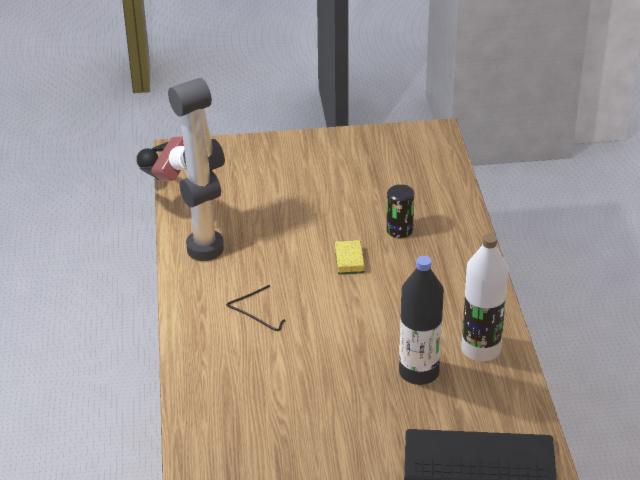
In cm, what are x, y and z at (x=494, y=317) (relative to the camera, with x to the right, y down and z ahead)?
(37.5, 16.7, 296.3)

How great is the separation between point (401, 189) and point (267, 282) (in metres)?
0.399

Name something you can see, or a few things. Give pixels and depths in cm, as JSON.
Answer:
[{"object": "bottle", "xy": [421, 325], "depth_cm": 287.6}]

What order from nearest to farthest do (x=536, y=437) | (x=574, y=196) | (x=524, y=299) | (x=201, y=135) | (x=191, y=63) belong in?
1. (x=536, y=437)
2. (x=201, y=135)
3. (x=524, y=299)
4. (x=574, y=196)
5. (x=191, y=63)

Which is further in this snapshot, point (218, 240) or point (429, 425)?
point (218, 240)

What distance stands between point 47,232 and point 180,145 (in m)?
1.297

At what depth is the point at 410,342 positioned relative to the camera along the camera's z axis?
9.565 feet

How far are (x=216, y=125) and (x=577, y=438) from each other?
1.894 m

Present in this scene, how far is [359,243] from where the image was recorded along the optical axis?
3328 millimetres

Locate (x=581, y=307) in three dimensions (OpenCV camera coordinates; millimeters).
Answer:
(792, 204, 4176)

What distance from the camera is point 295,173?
11.834 ft

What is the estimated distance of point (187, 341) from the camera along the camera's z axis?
122.11 inches

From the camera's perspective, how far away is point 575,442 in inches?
147.27

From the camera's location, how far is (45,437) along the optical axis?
12.405 ft

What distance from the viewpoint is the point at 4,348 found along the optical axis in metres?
4.066

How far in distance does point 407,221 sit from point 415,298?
540 mm

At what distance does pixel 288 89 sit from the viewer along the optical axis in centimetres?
517.1

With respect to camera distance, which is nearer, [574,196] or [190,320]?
[190,320]
